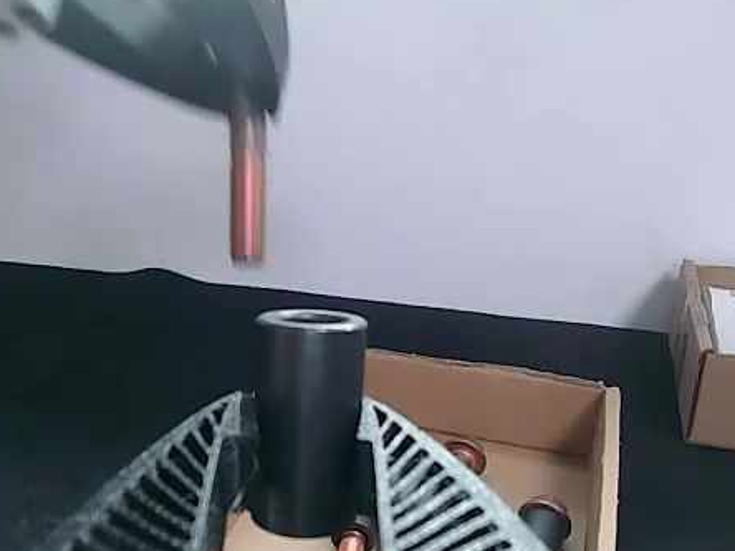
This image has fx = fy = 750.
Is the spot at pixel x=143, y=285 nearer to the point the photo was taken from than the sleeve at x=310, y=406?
no

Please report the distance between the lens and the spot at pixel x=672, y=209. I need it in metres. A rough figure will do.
0.43 metres

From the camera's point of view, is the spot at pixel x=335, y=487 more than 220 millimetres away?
no

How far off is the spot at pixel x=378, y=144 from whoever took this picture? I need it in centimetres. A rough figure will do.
46 centimetres

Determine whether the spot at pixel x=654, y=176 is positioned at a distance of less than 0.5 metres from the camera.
yes

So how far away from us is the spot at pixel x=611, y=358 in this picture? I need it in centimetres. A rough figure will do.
44 centimetres

